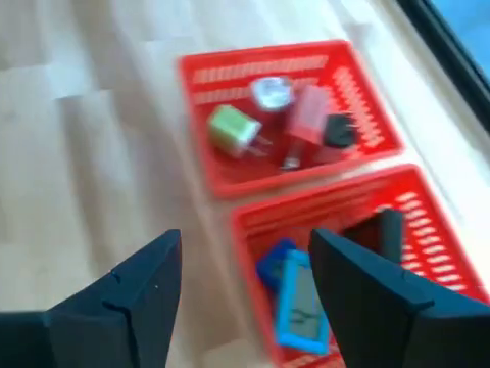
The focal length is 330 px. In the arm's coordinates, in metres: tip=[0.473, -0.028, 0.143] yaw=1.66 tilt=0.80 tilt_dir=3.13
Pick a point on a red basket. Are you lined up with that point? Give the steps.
Red basket: at (320, 62)
Going straight down, the gripper lands at: (215, 293)
Gap right in the picture: about 0.088 m
Gap up in the picture: about 0.192 m
Picture right, in the arm's axes = (cos(yaw), sin(yaw)) = (cos(1.66), sin(1.66)) = (-0.089, 0.996)
Picture up, in the arm's axes = (-sin(yaw), cos(yaw)) = (-0.996, -0.089)
Move = gap right * picture right + gap up * picture up = 0.088 * (-0.089, 0.996) + 0.192 * (-0.996, -0.089) = (-0.199, 0.071) m
Target = tip + move = (0.473, -0.028) + (-0.199, 0.071) = (0.274, 0.043) m
Distance to move = sqrt((-0.199)^2 + 0.071^2) = 0.211 m
Lined up (within 0.02 m)? 0.211 >= 0.02, so no
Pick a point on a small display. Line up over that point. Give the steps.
Small display: at (301, 321)
Going straight down, the gripper lands at: (215, 293)
Gap right in the picture: about 0.053 m
Gap up in the picture: about -0.021 m
Picture right, in the arm's axes = (cos(yaw), sin(yaw)) = (cos(1.66), sin(1.66)) = (-0.089, 0.996)
Picture up, in the arm's axes = (-sin(yaw), cos(yaw)) = (-0.996, -0.089)
Move = gap right * picture right + gap up * picture up = 0.053 * (-0.089, 0.996) + (-0.021) * (-0.996, -0.089) = (0.016, 0.055) m
Target = tip + move = (0.473, -0.028) + (0.016, 0.055) = (0.489, 0.027) m
Distance to move = sqrt(0.016^2 + 0.055^2) = 0.057 m
Lined up before the move (within 0.02 m)? 0.057 >= 0.02, so no
